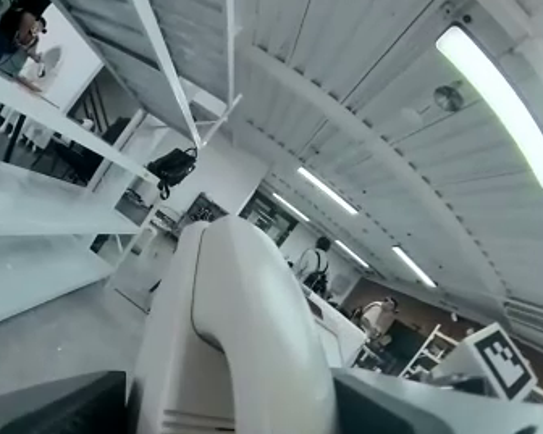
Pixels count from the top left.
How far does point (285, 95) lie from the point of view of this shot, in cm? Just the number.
326.8
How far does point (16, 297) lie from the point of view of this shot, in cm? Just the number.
72.7
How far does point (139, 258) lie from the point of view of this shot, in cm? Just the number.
284.5
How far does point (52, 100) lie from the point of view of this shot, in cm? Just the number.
269.8
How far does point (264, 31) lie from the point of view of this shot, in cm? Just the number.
237.2
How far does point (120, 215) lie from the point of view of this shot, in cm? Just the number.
172.5
